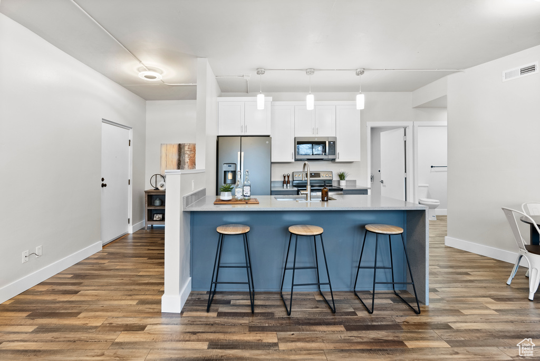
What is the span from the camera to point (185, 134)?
215 inches

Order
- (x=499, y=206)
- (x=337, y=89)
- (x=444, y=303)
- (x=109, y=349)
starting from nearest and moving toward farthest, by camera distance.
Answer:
(x=109, y=349)
(x=444, y=303)
(x=499, y=206)
(x=337, y=89)

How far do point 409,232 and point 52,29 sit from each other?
418 centimetres

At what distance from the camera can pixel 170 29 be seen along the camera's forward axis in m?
2.71

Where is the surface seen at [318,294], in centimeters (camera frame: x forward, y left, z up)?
(252, -47, -111)

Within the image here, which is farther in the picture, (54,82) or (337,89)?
(337,89)

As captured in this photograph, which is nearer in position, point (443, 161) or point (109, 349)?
point (109, 349)

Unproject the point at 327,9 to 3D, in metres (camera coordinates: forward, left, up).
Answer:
(2.38, -0.53, 1.57)

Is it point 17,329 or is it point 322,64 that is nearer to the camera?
point 17,329

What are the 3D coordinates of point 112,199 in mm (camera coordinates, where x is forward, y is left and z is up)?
(4426, 2683, -323)

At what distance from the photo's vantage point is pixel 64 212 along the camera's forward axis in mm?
3223

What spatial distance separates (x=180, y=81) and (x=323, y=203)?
10.7ft

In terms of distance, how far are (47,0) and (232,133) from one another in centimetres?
261

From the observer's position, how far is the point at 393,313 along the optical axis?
7.16ft

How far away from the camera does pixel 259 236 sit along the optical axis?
2588mm

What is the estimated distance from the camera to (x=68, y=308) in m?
2.26

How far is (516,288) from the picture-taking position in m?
2.64

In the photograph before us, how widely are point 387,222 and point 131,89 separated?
4753 millimetres

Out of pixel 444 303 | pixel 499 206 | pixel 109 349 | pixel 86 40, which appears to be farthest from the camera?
pixel 499 206

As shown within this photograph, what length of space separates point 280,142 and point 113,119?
111 inches

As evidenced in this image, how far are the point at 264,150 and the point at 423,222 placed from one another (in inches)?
101

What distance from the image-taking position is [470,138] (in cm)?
382

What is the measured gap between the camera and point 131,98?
4867mm
